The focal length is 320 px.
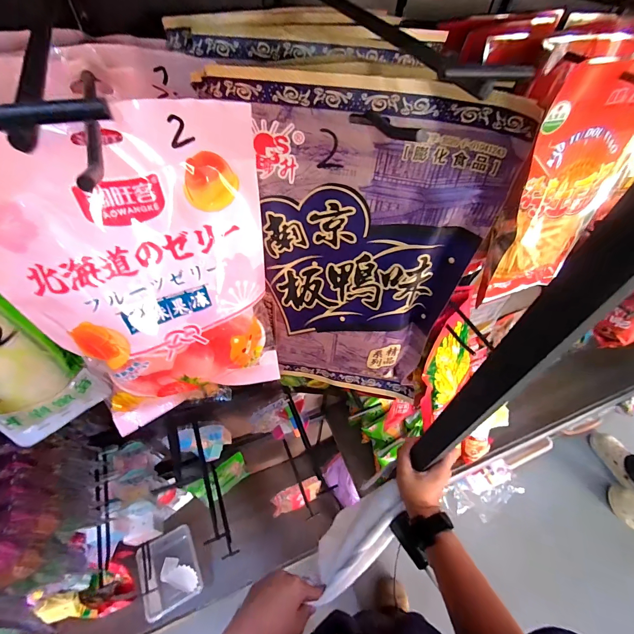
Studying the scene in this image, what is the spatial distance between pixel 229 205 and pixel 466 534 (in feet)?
4.249

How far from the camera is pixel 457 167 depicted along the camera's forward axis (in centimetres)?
19.6

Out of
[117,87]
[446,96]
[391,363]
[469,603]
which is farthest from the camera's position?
[469,603]

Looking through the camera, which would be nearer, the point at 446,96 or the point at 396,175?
the point at 446,96

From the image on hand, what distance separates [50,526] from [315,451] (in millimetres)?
958

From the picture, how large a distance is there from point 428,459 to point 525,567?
101.0 cm

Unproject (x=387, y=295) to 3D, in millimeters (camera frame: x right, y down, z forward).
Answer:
(56, -17, 252)

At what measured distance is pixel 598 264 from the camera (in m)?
0.180

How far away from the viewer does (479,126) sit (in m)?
0.177

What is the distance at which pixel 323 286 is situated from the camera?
0.867 feet

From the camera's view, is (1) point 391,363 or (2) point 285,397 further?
(2) point 285,397

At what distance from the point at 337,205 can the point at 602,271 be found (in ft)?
0.532

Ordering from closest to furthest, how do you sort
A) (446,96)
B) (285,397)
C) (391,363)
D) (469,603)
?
(446,96), (391,363), (469,603), (285,397)

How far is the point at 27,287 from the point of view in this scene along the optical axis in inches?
7.19

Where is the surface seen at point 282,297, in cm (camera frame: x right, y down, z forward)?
(-3.0, -1.7, 27.6)

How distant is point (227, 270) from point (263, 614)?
0.393 metres

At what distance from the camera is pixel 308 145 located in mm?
203

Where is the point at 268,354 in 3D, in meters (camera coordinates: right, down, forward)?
(-0.050, 0.038, 0.321)

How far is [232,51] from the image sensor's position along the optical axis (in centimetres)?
21.5

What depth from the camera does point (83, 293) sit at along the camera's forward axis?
19.0 centimetres

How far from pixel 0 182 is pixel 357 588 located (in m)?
1.422

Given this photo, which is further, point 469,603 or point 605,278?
point 469,603

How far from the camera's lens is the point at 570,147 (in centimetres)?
28.1
